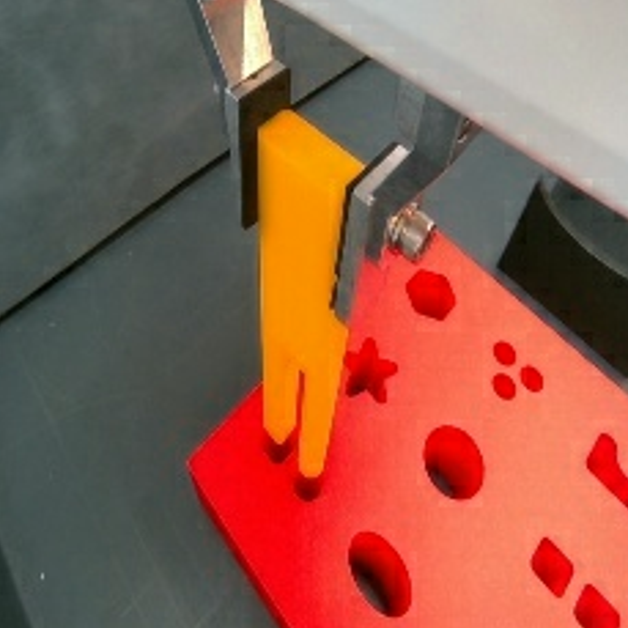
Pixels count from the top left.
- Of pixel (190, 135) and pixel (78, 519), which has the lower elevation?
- Pixel (78, 519).
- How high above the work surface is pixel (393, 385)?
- 48 millimeters.
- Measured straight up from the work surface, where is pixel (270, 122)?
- 208 millimeters.
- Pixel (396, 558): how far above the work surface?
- 43 millimeters.
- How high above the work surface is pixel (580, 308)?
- 18 millimeters.
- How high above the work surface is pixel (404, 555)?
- 48 millimeters.
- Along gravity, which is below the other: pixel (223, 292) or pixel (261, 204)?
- Pixel (223, 292).
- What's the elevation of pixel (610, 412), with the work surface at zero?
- 48 millimeters.
